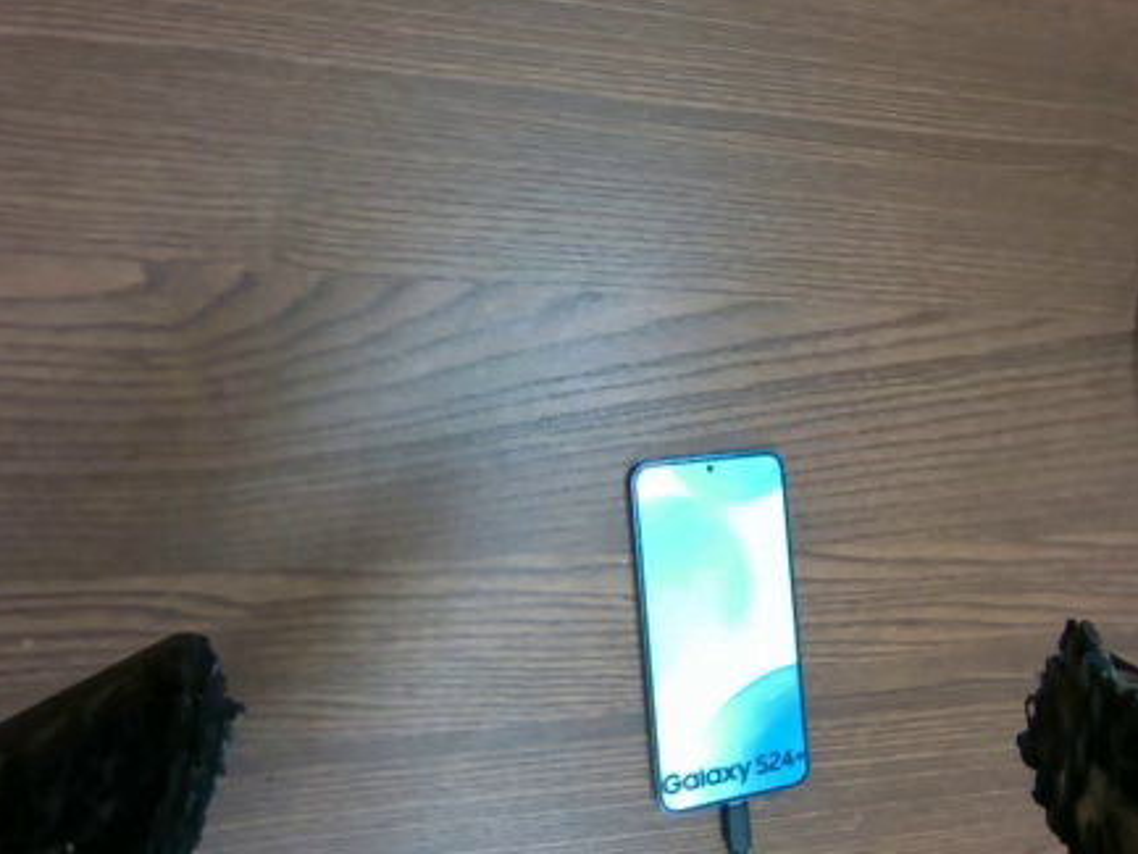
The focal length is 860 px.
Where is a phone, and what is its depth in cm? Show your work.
Pixel: (710, 508)
Edge pixels: (706, 458), (735, 801)
Apparent size = sqrt((735 - 706)^2 + (801 - 458)^2) = 344 px
Real size: about 15.8 cm
Depth = focal length * real size / apparent size = 860 * 15.8 / 344 = 39.5 cm
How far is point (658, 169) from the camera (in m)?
0.41
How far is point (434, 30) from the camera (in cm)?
37.8
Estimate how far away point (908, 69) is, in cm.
45.5
